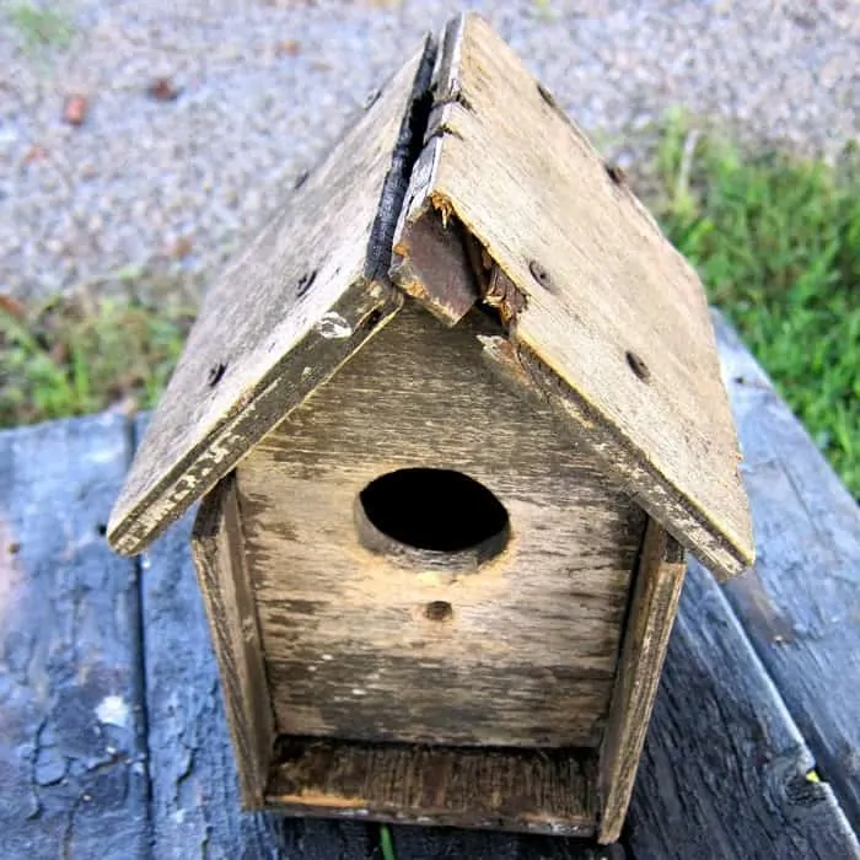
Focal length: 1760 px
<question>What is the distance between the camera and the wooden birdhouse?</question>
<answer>Roughly 18.0 inches.</answer>
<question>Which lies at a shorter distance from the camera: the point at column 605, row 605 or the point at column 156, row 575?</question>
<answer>The point at column 605, row 605.</answer>
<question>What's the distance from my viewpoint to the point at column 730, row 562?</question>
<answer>Roughly 17.1 inches.</answer>
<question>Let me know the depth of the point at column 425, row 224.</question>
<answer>Roughly 15.4 inches.</answer>
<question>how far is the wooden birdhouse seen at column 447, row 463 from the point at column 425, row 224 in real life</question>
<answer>Roughly 3.4 inches.</answer>
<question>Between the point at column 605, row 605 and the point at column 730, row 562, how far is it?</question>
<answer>Roughly 2.6 inches.</answer>
